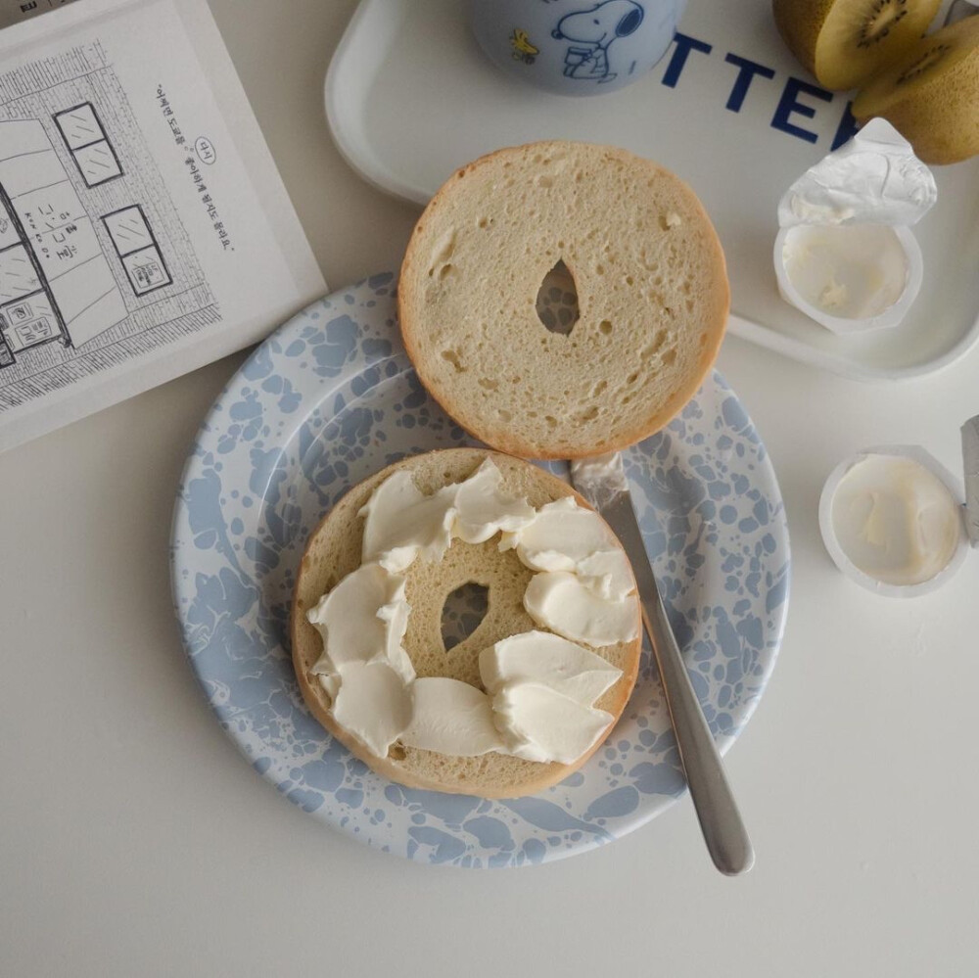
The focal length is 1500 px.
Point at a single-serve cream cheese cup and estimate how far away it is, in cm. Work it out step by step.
Position in the image: (856, 234)
Edges: (828, 328), (887, 122)
Size in pixels = √((887 − 828)² + (328 − 122)²) = 214 px
Physical size ≈ 7.2 cm
Depth = focal length × physical size ÷ size in pixels = 1500 × 7.2 ÷ 214 = 50.5 cm
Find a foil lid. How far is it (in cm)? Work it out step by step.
Position in the image: (862, 183)
Edges: (778, 205), (927, 167)
Size in pixels = √((927 − 778)² + (205 − 167)²) = 154 px
Physical size ≈ 5.1 cm
Depth = focal length × physical size ÷ size in pixels = 1500 × 5.1 ÷ 154 = 49.7 cm
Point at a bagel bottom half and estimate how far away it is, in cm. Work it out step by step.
Position in the image: (426, 622)
Edges: (396, 463), (493, 795)
Size in pixels = √((493 − 396)² + (795 − 463)²) = 346 px
Physical size ≈ 11.0 cm
Depth = focal length × physical size ÷ size in pixels = 1500 × 11.0 ÷ 346 = 47.7 cm
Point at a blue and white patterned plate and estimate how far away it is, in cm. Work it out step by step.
Position in the image: (377, 421)
Edges: (176, 504), (764, 675)
Size in pixels = √((764 − 176)² + (675 − 504)²) = 612 px
Physical size ≈ 20.0 cm
Depth = focal length × physical size ÷ size in pixels = 1500 × 20.0 ÷ 612 = 49.0 cm
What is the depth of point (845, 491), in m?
0.512
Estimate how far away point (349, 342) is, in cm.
49.4
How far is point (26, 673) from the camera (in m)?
0.489
